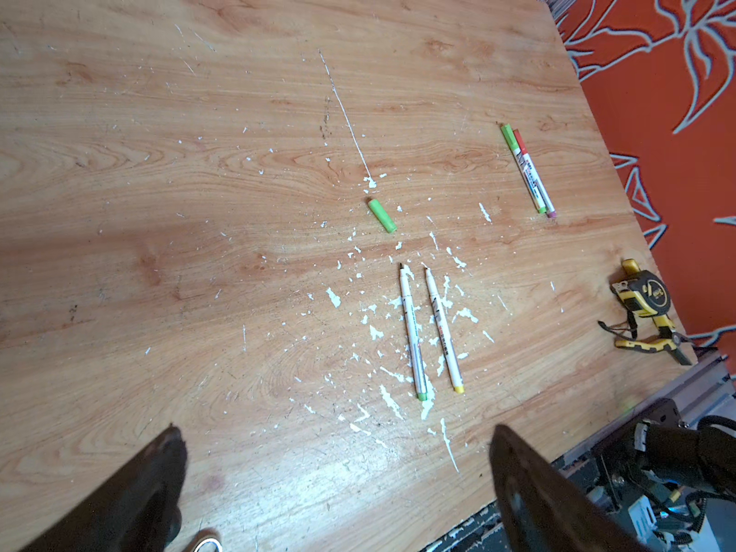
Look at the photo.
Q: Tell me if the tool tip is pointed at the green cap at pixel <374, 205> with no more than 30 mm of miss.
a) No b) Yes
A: a
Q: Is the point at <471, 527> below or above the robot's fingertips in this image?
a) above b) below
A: b
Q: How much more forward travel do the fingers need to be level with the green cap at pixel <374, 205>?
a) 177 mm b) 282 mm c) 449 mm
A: b
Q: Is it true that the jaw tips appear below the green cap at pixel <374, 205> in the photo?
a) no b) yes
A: b
